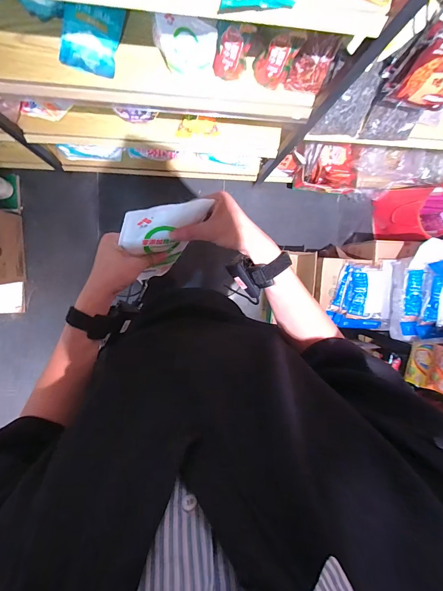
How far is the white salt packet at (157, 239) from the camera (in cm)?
47.5
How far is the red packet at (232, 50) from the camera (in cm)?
68.8
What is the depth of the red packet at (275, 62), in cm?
70.1
